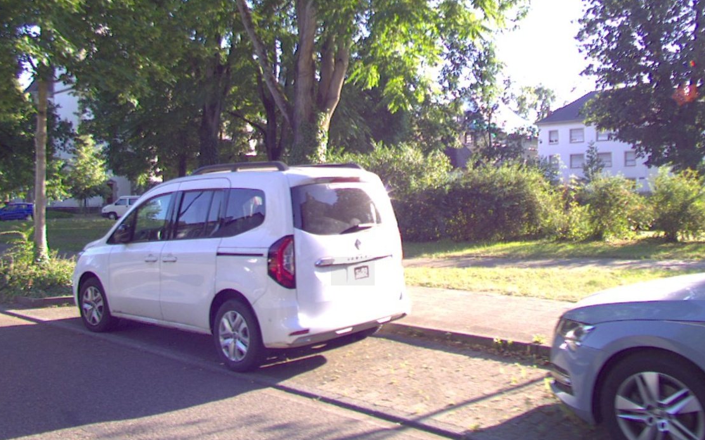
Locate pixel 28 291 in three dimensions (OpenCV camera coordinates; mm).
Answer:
(-4885, 1043, 9823)

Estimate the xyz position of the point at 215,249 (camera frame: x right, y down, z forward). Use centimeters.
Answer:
(-125, 26, 588)

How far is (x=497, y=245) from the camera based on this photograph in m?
15.1

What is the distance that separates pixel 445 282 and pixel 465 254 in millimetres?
4320

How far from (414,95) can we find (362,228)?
10568 mm

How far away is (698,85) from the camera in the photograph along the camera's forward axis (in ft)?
168

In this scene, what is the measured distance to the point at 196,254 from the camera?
6.04 meters

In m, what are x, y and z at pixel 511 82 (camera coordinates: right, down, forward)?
(11.70, -9.85, 45.64)

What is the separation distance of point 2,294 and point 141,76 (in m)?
4.05

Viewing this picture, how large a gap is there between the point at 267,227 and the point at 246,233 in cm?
25

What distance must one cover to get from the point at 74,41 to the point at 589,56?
57.2 meters

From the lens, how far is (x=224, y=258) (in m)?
5.79

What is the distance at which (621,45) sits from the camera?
48.2 metres

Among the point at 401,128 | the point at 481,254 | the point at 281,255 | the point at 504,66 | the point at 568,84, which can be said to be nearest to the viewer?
the point at 281,255

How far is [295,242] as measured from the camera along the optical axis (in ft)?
17.7

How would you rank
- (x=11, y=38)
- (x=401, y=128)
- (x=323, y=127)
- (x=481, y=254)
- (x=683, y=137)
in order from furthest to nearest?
1. (x=683, y=137)
2. (x=401, y=128)
3. (x=323, y=127)
4. (x=481, y=254)
5. (x=11, y=38)

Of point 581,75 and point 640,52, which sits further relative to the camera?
point 581,75

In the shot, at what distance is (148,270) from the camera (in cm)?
661

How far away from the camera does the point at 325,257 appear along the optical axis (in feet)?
18.0

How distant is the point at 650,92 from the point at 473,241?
39.7 meters

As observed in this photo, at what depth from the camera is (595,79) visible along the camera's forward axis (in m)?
58.3

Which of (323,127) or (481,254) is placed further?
(323,127)

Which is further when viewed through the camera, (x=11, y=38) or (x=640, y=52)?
(x=640, y=52)
